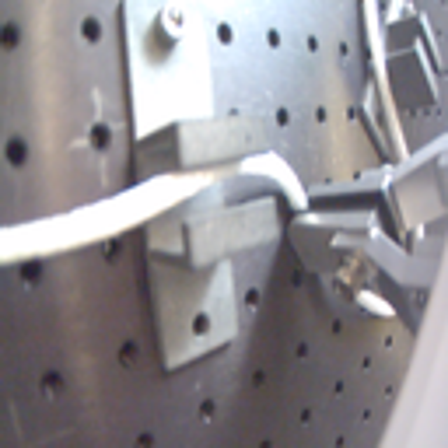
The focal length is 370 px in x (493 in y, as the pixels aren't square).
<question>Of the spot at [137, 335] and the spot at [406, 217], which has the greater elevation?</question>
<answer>spot at [406, 217]</answer>
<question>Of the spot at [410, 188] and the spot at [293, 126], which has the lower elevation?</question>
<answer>spot at [293, 126]</answer>
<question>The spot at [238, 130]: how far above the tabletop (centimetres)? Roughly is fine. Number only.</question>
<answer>3</answer>
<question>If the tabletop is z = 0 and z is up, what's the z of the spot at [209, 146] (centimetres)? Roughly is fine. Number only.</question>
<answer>3</answer>
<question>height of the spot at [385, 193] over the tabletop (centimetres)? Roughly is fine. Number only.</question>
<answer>4</answer>
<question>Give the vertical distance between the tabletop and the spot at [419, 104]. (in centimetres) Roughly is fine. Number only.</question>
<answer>2</answer>
